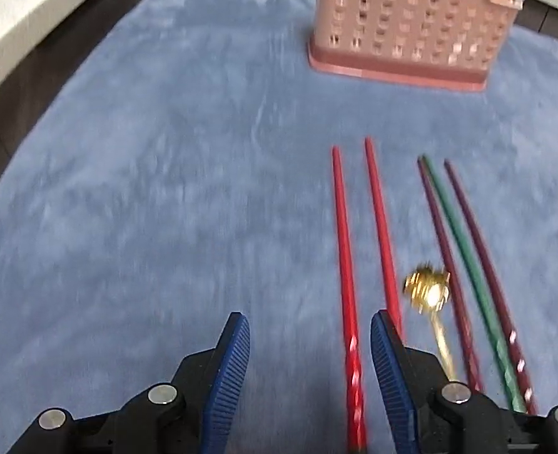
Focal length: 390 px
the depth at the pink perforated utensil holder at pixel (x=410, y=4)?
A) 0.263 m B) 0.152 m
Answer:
A) 0.263 m
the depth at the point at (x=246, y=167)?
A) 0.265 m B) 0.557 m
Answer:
A) 0.265 m
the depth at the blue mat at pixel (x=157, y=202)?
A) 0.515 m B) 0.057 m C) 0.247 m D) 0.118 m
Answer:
C) 0.247 m
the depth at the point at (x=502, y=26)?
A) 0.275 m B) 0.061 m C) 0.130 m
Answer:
A) 0.275 m
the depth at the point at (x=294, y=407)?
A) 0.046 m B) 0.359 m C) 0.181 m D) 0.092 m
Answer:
C) 0.181 m
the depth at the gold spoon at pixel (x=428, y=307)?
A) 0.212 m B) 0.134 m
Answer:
A) 0.212 m
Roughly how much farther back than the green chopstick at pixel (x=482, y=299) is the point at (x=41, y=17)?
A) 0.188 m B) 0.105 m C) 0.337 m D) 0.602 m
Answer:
B) 0.105 m
